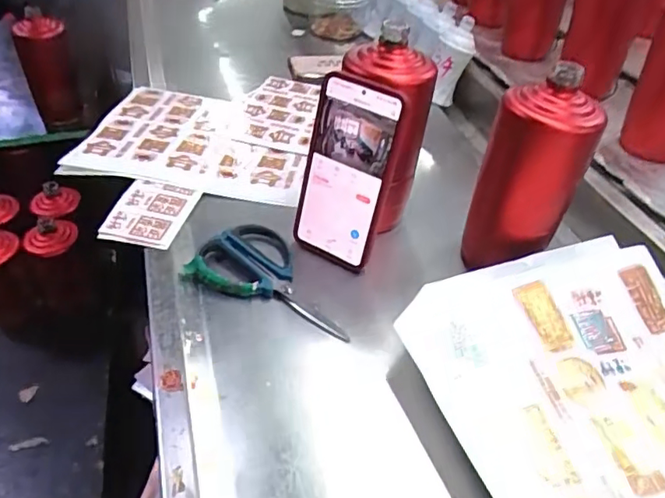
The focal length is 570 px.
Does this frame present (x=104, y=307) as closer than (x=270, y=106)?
No

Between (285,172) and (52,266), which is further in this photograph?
(52,266)

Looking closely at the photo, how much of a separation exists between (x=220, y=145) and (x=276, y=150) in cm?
6.8

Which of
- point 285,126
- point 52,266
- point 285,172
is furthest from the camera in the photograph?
point 52,266

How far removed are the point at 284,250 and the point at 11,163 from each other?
766mm

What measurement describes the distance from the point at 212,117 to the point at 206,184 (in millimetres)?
159

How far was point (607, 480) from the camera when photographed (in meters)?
0.387

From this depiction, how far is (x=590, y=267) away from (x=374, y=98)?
0.244 meters

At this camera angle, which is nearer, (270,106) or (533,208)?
(533,208)

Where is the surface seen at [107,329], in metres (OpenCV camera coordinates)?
(-0.379, 0.136, 0.958)

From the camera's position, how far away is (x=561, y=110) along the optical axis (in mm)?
467

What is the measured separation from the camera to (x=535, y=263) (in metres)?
0.503

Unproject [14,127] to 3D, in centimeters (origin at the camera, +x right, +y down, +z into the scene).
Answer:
(-63.0, -24.1, 112.3)

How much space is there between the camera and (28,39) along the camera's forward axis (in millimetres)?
940

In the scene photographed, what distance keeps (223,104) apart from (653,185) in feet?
1.798

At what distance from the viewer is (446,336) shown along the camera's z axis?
0.447 meters

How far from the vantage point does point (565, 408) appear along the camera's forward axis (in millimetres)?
424

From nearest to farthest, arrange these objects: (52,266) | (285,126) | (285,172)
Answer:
(285,172) < (285,126) < (52,266)

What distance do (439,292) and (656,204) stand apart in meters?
0.310

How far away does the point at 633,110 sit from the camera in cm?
69.1

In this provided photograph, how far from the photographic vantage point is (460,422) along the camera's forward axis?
1.319 ft

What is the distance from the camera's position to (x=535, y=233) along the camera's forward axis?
0.524 m

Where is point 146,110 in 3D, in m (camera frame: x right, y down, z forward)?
(-0.240, -0.179, 0.734)
